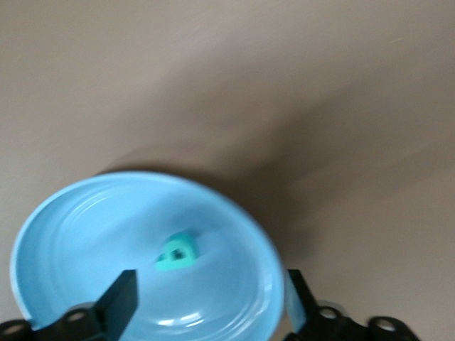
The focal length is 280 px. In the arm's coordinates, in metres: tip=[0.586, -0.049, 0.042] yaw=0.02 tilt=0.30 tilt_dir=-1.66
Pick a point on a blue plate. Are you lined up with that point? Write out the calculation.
Blue plate: at (206, 262)
Spot straight below the gripper: (216, 239)
Gap right in the image ~ -0.008 m
Gap up in the image ~ -0.022 m
Image right, in the arm's axes = (cos(yaw), sin(yaw)) = (cos(0.02), sin(0.02)) = (1.000, 0.020)
Image up, in the arm's axes = (-sin(yaw), cos(yaw)) = (-0.020, 1.000)
Move = gap right * image right + gap up * image up = -0.008 * (1.000, 0.020) + (-0.022) * (-0.020, 1.000) = (-0.008, -0.022) m
Target = tip + move = (0.586, -0.049) + (-0.008, -0.022) = (0.578, -0.071) m
Length of the move = sqrt((-0.008)**2 + (-0.022)**2) = 0.023 m
Lined up (within 0.02 m)? 0.023 >= 0.02, so no
